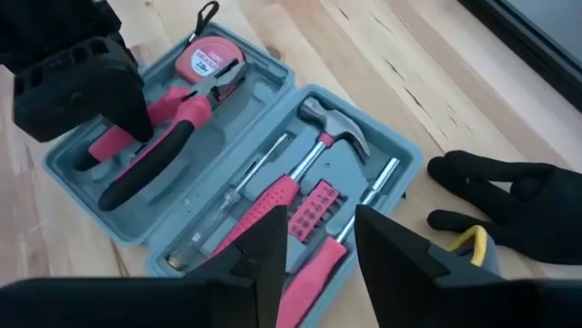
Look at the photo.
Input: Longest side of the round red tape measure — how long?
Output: I'd guess 2.4 inches.
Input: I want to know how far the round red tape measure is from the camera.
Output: The camera is 11.2 inches from the round red tape measure.
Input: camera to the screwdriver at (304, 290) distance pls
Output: Maybe 8.1 inches.
